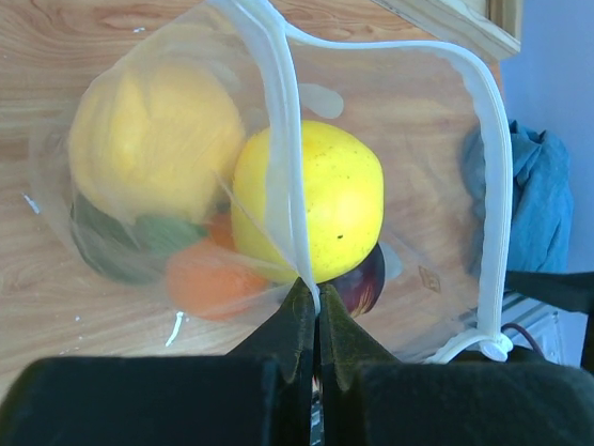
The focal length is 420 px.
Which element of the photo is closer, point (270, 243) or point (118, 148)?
point (270, 243)

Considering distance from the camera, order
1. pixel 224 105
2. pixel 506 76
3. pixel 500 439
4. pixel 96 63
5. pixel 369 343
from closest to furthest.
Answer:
pixel 500 439 → pixel 369 343 → pixel 224 105 → pixel 96 63 → pixel 506 76

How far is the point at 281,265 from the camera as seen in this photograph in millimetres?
166

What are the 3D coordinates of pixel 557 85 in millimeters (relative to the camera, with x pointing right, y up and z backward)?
(392, 208, -611)

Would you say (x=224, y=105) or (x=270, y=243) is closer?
(x=270, y=243)

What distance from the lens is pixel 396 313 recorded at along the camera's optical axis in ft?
1.589

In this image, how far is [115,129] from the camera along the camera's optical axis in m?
0.193

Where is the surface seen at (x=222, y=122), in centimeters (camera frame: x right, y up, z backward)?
(-3.2, 4.4, -18.6)

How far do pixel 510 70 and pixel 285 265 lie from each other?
2.171ft

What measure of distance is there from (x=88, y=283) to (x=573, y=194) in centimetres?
66.3

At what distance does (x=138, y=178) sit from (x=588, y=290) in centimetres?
23.3

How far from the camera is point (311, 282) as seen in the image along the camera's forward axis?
14.0 cm

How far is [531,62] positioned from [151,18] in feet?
1.855

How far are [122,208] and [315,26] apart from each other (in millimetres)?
322

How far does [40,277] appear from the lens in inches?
11.84

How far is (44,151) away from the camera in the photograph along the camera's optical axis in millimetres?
307

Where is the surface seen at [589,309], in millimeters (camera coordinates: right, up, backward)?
(173, -51, -234)

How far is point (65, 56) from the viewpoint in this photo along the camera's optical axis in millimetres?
318

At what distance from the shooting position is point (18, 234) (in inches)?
11.64

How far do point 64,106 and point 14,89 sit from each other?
31 mm

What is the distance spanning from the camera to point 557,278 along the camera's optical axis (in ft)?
0.716

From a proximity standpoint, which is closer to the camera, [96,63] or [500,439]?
[500,439]

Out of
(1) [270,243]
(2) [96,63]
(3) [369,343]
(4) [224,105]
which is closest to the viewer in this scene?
(3) [369,343]
